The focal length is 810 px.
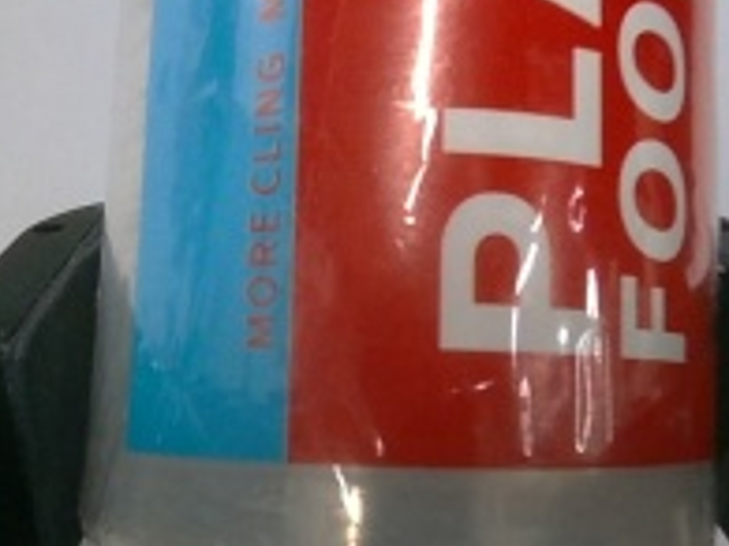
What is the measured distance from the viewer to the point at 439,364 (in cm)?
6.7

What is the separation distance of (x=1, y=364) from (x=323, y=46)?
0.130 ft

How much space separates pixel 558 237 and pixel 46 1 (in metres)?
0.105

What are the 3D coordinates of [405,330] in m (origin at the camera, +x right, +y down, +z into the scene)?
(0.003, 0.005, 0.068)

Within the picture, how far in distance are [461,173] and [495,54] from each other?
0.011 m

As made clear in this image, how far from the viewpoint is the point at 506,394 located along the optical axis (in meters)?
0.068

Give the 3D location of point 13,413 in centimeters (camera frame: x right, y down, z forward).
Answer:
(-3.2, 1.3, 7.2)

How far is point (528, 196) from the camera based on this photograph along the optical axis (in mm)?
70

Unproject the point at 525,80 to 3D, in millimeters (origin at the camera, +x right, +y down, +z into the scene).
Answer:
(14, -16, 71)

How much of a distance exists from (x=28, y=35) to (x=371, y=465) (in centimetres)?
10.4

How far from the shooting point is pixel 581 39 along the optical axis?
0.241ft

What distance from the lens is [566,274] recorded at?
0.231ft

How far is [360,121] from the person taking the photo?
0.070m

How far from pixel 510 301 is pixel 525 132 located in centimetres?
1.4

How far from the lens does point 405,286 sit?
0.068m

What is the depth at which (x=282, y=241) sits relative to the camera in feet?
0.232

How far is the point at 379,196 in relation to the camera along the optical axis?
0.069 metres
